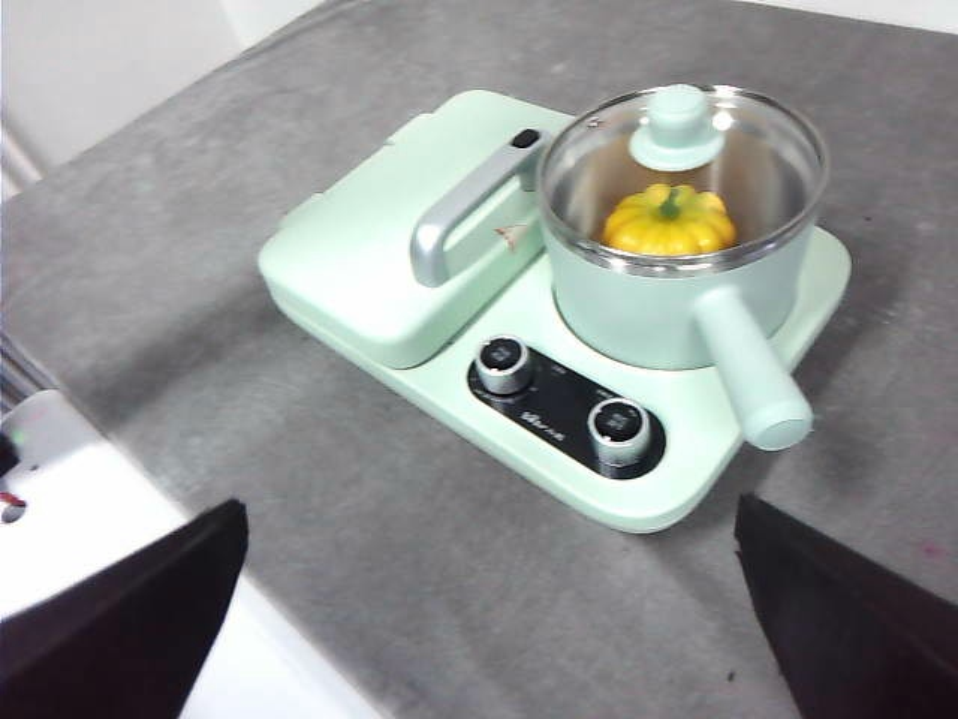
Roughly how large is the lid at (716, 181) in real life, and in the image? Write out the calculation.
Physical size ~ 15.2 cm
Edges: (539, 181), (825, 181)
Size in the image = 825 - 539 = 286 px
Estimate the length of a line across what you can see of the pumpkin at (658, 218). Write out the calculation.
Physical size ~ 7.4 cm
Edges: (609, 216), (732, 223)
Size in the image = sqrt((732 - 609)**2 + (223 - 216)**2) = 123 px
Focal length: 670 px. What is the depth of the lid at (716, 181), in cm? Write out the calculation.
Distance = focal length * physical size / size in the image = 670 * 15.2 / 286 = 35.6 cm
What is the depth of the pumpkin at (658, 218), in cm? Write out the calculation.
Distance = focal length * physical size / size in the image = 670 * 7.4 / 123 = 40.3 cm
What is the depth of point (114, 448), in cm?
51.9
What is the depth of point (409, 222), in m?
0.478
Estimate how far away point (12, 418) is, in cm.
55.8
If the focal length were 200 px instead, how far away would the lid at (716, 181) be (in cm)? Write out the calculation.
Distance = focal length * physical size / size in the image = 200 * 15.2 / 286 = 10.6 cm
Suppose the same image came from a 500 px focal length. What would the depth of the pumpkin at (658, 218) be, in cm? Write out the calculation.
Distance = focal length * physical size / size in the image = 500 * 7.4 / 123 = 30.1 cm
